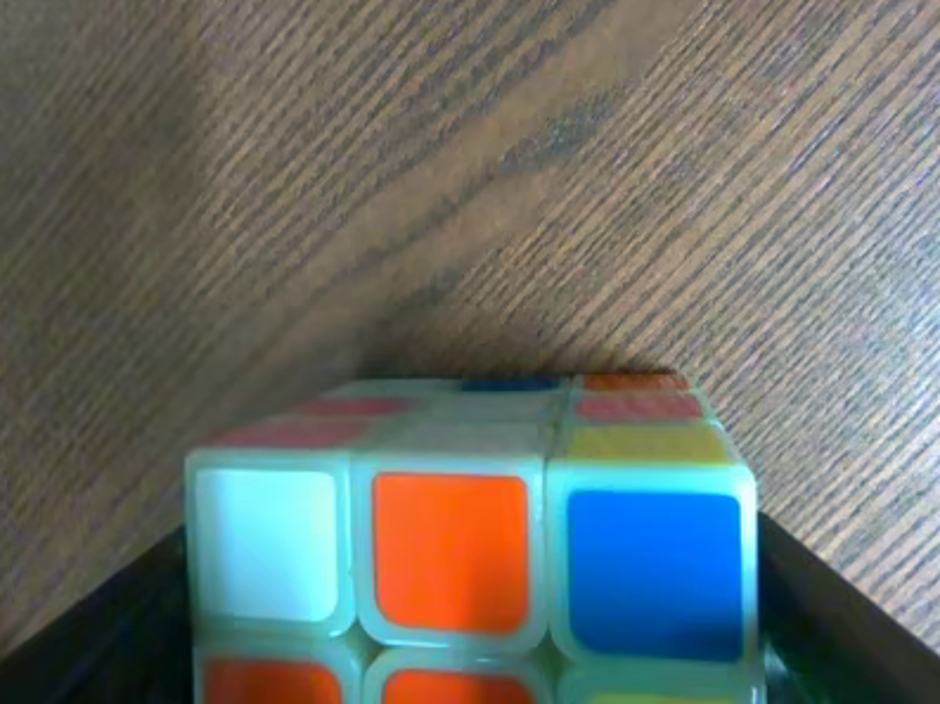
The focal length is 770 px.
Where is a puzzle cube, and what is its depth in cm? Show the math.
Pixel: (448, 480)
Edge pixels: (355, 525), (542, 535)
Size in the image = √((542 - 355)² + (535 - 525)²) = 187 px
Actual size ≈ 1.8 cm
Depth = focal length · actual size / size in the image = 770 · 1.8 / 187 = 7.4 cm
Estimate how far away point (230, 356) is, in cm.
13.8
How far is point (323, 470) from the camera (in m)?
0.075
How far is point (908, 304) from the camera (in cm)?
11.6
